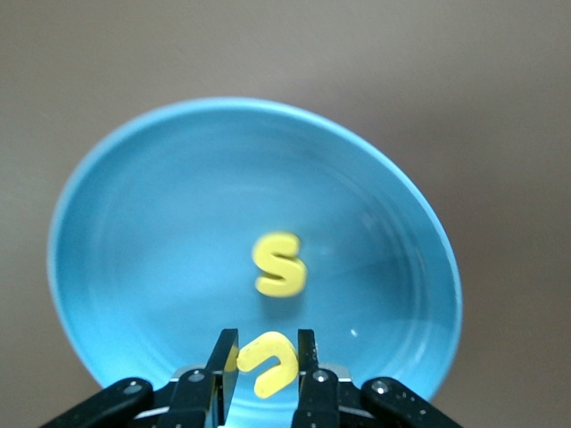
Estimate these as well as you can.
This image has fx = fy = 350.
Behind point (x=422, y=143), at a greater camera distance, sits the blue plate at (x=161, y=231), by 2.5 cm.
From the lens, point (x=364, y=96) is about 14.7 cm away.
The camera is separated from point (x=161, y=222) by 17.3 cm.
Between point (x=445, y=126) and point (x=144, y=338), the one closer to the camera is point (x=445, y=126).
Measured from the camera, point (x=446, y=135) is 14.8 cm away.
